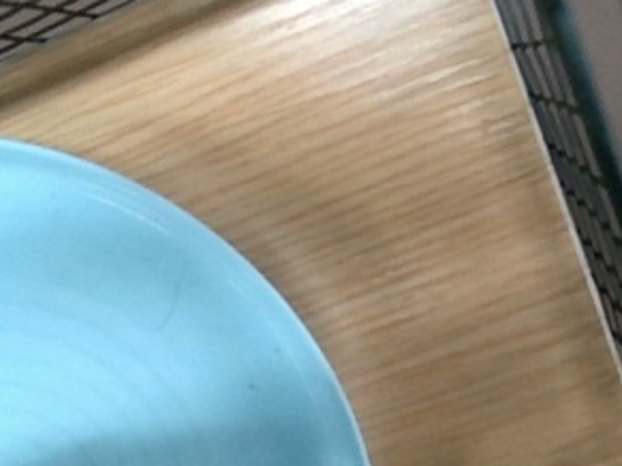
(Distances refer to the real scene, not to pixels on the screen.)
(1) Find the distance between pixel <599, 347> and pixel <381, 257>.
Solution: approx. 5.4cm
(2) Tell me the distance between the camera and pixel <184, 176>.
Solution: approx. 19.0cm
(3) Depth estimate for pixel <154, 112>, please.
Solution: approx. 18.7cm
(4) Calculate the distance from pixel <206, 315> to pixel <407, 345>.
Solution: approx. 4.7cm
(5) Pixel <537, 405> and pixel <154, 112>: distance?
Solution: approx. 11.2cm
